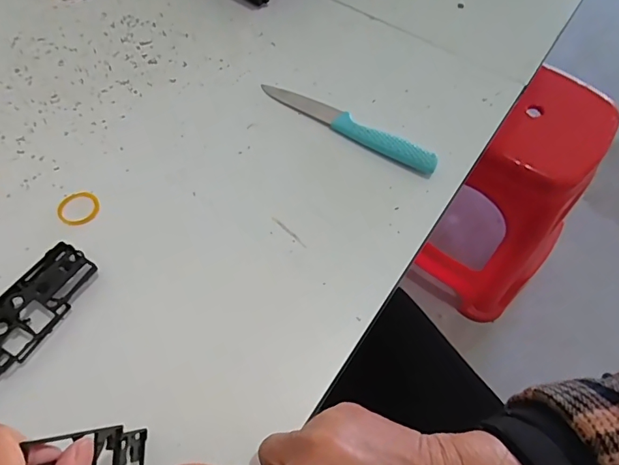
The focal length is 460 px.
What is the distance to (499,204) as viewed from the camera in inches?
34.21

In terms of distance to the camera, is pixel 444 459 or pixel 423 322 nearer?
pixel 444 459

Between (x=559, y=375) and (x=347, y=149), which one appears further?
(x=559, y=375)

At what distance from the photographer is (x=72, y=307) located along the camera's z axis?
0.339 metres

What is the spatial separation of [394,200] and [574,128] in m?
0.634

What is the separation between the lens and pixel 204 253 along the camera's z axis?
15.24 inches

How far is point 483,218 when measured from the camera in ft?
4.125

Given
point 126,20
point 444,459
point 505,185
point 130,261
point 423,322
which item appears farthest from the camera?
point 505,185

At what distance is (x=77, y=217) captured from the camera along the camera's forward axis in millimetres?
377

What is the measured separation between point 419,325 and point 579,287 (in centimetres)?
87.9

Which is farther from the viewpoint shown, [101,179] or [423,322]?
[423,322]

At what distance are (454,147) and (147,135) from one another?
0.924 feet

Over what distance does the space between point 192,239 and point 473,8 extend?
1.381 ft

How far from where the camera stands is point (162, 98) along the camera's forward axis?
445 millimetres

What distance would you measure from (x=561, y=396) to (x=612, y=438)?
0.031 m

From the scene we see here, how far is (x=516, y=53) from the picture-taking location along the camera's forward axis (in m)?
0.481

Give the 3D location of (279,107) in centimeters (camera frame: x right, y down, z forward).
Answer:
(-2.9, -12.0, 44.3)

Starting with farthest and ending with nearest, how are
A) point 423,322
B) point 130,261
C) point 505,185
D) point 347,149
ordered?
1. point 505,185
2. point 423,322
3. point 347,149
4. point 130,261

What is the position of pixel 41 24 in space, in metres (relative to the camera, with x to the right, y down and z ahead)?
(-0.289, -0.224, 0.497)

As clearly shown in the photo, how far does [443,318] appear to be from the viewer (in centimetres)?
113.7

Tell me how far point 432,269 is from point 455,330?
173 millimetres

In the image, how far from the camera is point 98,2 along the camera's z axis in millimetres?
519

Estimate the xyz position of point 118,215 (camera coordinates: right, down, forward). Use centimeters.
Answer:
(-15.8, -1.4, 38.0)
